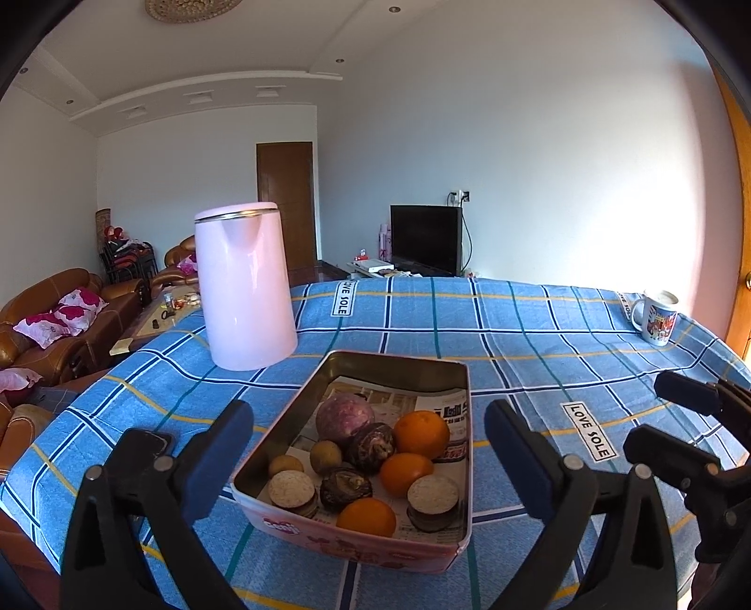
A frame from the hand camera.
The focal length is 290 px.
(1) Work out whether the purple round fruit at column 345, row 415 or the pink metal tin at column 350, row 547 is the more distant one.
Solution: purple round fruit
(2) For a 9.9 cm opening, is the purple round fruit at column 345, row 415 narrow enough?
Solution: yes
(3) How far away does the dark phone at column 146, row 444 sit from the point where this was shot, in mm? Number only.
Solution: 202
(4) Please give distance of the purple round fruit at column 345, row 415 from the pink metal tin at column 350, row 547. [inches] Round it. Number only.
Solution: 4
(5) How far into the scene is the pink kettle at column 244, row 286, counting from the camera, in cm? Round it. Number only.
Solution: 33
